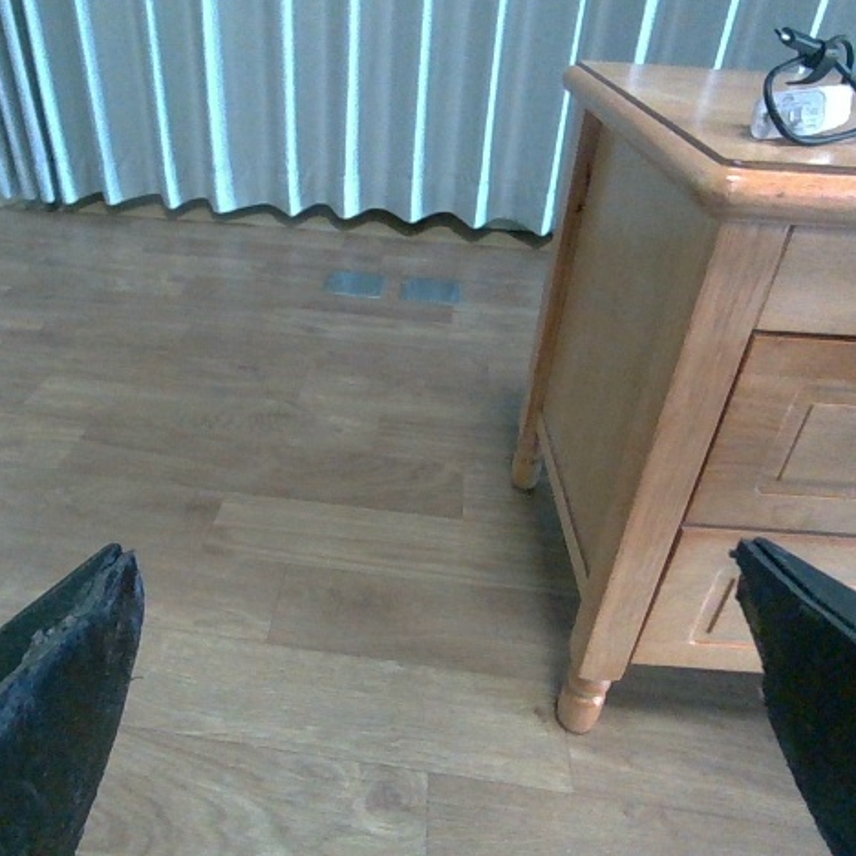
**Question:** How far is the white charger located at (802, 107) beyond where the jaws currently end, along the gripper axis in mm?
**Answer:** 364 mm.

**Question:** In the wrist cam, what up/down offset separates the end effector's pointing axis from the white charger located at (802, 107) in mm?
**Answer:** Up: 19 mm.

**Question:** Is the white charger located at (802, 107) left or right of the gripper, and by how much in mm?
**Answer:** Right: 241 mm.

